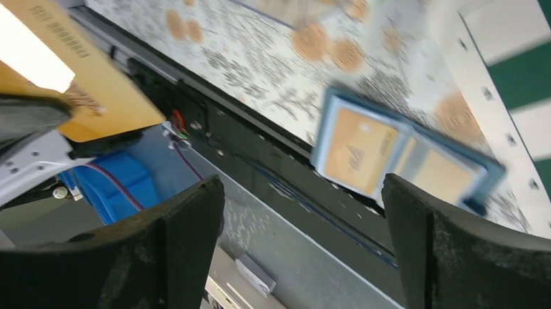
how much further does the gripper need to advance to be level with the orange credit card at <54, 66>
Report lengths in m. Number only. 0.025
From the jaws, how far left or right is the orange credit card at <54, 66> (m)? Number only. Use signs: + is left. +0.105
